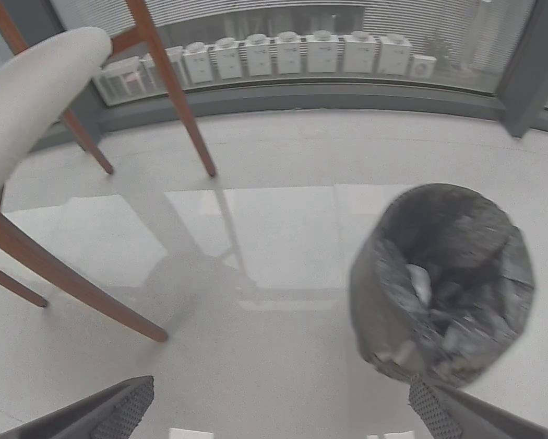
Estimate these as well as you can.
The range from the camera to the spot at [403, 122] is 77 centimeters.
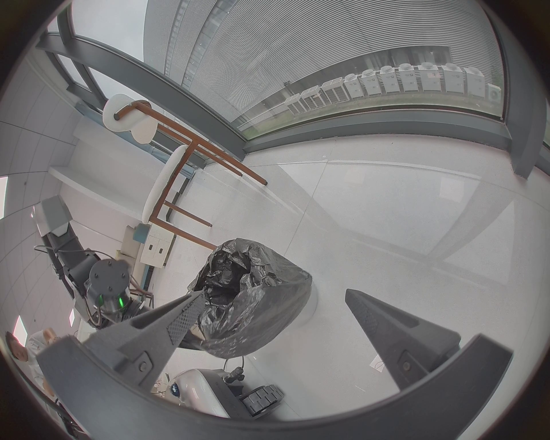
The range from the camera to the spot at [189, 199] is 193 centimeters.
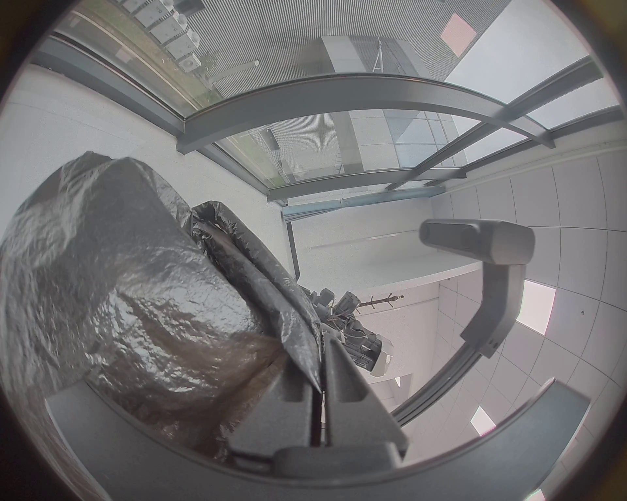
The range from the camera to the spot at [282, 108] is 47 centimeters.
